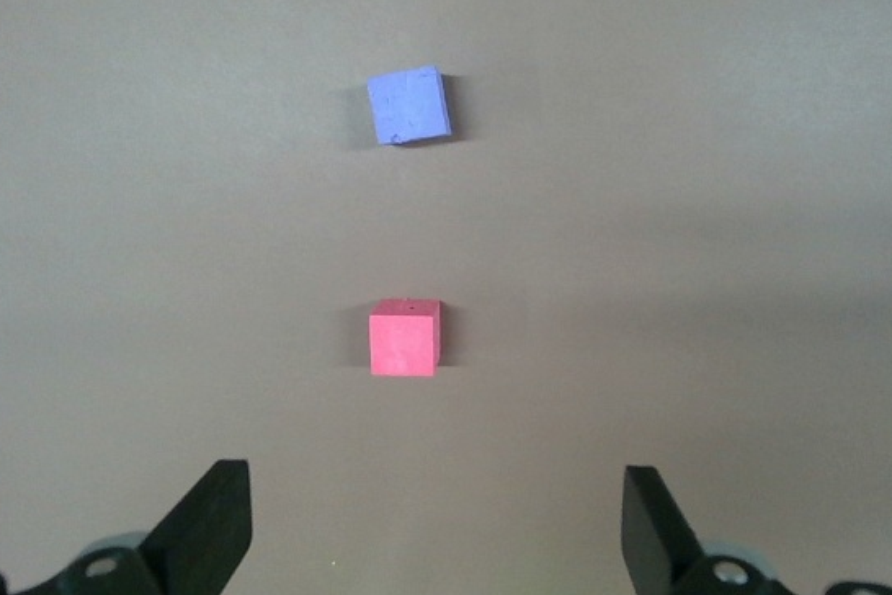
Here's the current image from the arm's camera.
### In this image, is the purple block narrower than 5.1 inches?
yes

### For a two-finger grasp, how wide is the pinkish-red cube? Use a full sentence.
The real width of the pinkish-red cube is roughly 2.5 inches.

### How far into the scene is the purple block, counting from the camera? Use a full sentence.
Judging by eye, the purple block is 21.6 inches from the camera.

